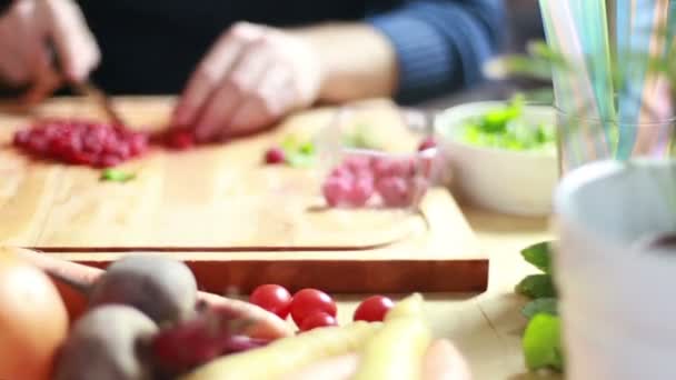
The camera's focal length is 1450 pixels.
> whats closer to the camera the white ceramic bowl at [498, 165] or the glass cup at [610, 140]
the glass cup
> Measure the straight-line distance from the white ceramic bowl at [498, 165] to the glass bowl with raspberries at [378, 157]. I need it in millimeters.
about 106 millimeters
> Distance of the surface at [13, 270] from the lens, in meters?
about 0.856 meters
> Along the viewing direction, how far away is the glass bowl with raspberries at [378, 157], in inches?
about 50.7 inches
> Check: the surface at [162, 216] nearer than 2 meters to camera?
yes
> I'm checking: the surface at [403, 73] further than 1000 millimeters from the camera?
yes
